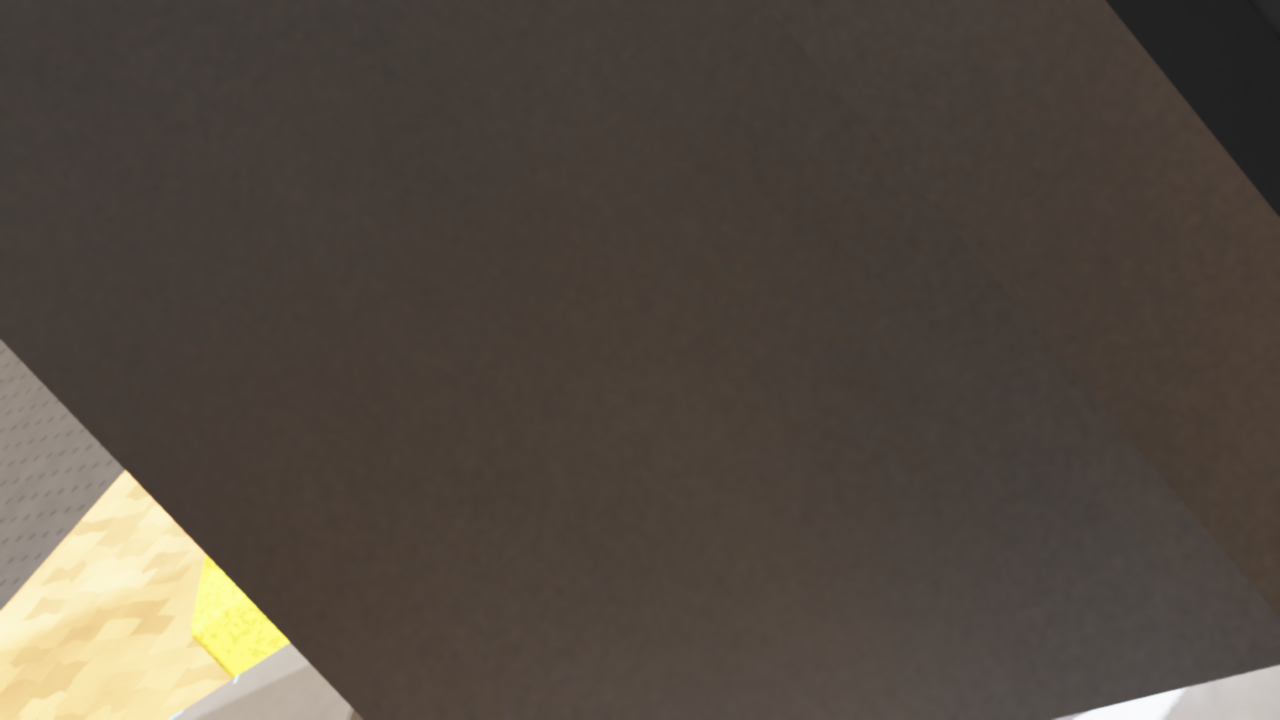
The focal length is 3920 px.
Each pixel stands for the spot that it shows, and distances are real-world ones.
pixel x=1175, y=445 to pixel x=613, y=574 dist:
17.3 centimeters
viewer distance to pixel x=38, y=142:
76.8 centimeters
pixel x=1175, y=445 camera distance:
63.3 centimeters
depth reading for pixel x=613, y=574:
77.7 centimeters
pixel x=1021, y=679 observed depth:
73.9 centimeters
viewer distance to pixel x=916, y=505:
71.8 centimeters
